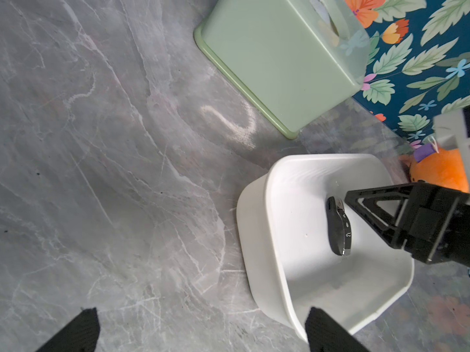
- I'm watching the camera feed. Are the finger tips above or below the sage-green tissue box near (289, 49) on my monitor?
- The finger tips appear below the sage-green tissue box near (289, 49) in the frame.
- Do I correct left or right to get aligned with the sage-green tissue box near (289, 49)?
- Right, I think.
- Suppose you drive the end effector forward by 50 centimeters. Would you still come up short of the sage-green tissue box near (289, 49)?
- nope
